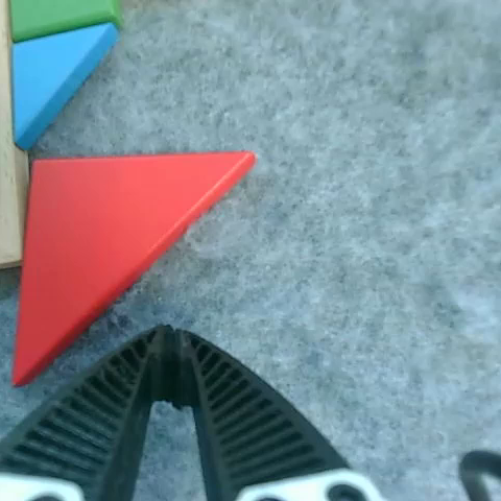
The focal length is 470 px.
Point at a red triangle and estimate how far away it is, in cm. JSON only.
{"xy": [103, 214], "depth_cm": 13.6}
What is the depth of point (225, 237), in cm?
13.9
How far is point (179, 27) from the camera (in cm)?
15.1
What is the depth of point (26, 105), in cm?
14.5
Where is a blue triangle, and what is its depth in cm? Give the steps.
Pixel: (52, 65)
Edges: (14, 44), (74, 92)
Span in pixels = sqrt((74 - 14)**2 + (92 - 44)**2) = 77 px
Physical span ~ 2.5 cm
Distance from the camera = focal length * physical span / span in pixels = 470 * 2.5 / 77 = 15.3 cm
